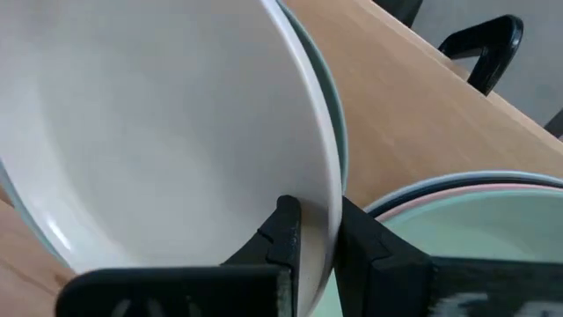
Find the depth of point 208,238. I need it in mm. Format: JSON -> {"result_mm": 142}
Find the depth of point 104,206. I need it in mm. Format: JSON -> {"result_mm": 161}
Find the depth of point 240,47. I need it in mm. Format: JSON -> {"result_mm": 96}
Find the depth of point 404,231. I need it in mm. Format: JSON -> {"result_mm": 138}
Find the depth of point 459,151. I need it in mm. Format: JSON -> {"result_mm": 158}
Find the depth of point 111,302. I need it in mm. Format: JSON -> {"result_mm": 35}
